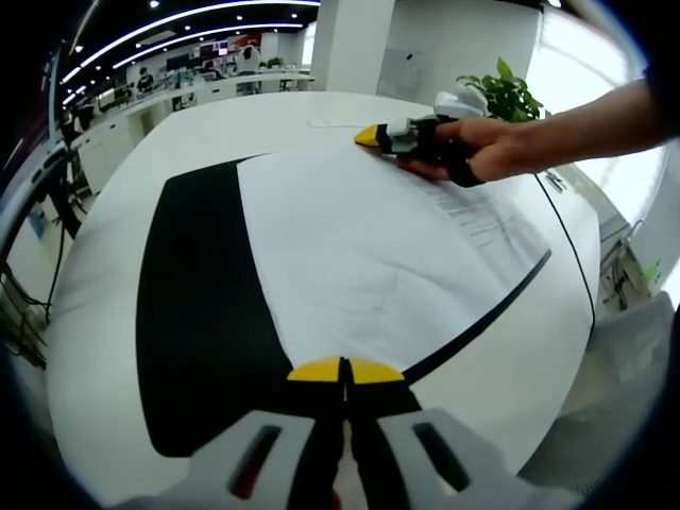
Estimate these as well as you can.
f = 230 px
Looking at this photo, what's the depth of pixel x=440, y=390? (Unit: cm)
The camera is 11 centimeters from pixel x=440, y=390.
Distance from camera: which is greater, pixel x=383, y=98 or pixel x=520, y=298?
That's pixel x=383, y=98.
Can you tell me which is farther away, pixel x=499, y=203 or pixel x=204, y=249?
I think pixel x=499, y=203.
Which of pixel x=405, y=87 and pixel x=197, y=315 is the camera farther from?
Pixel x=405, y=87.
